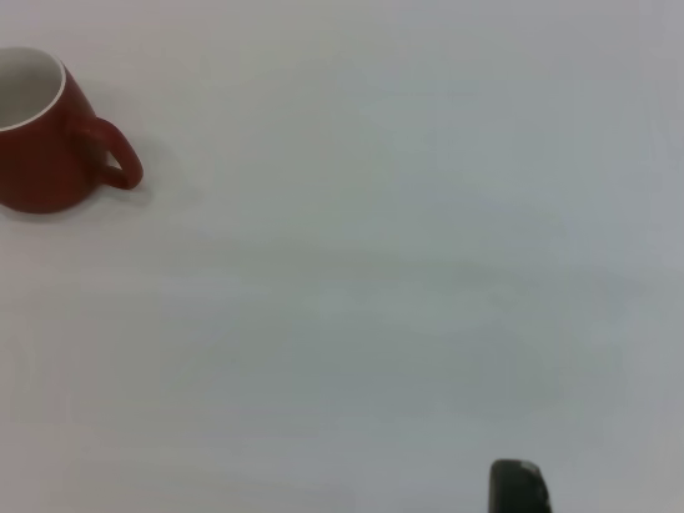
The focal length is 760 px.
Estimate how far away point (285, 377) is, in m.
0.495
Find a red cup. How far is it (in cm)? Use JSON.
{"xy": [56, 146], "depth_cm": 50.3}
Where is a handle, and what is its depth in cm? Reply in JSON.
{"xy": [122, 177], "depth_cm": 55.1}
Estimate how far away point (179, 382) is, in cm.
49.2
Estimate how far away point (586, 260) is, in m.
0.541
